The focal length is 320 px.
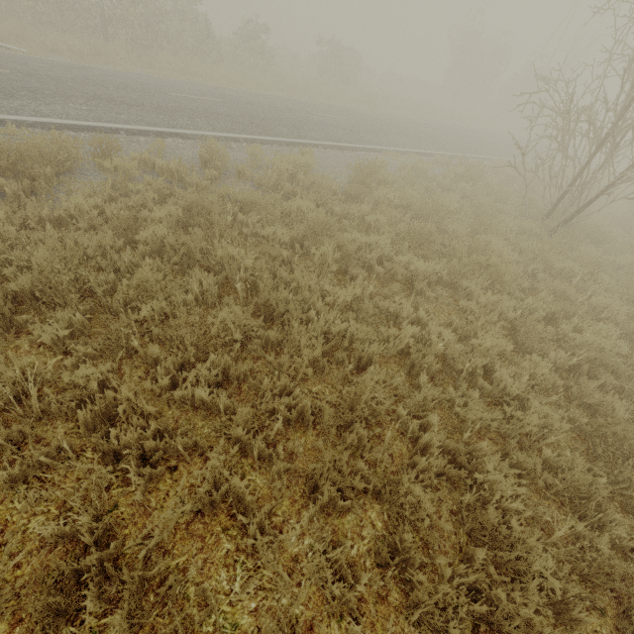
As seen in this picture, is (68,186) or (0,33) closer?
(68,186)

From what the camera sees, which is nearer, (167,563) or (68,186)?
(167,563)

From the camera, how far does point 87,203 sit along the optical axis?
16.0ft

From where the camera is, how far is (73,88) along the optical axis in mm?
8844

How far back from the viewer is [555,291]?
21.3 feet

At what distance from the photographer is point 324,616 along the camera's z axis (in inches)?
90.1

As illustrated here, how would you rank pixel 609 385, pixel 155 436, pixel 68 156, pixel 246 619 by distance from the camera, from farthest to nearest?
pixel 68 156 > pixel 609 385 > pixel 155 436 > pixel 246 619

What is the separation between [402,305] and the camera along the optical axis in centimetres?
477

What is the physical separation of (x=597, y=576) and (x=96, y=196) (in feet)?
24.8

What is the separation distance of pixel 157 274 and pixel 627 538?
5.62 meters

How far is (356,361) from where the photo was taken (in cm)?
397

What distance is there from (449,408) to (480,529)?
1.42 metres

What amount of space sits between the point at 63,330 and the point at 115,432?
135cm

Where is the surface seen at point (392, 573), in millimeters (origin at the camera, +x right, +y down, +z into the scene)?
(614, 2076, 2570)

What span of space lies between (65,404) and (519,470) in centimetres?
455

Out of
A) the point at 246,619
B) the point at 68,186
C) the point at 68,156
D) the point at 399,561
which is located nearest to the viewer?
the point at 246,619

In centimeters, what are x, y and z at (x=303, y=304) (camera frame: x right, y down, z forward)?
(-19, -17, 439)

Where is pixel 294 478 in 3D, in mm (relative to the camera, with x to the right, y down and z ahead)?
(-207, 1503, 2941)

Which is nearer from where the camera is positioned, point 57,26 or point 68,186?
point 68,186

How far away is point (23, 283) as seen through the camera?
11.4 feet

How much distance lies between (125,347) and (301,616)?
115 inches

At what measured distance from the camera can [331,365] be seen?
13.3ft

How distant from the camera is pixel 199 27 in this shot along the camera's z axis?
17.2m
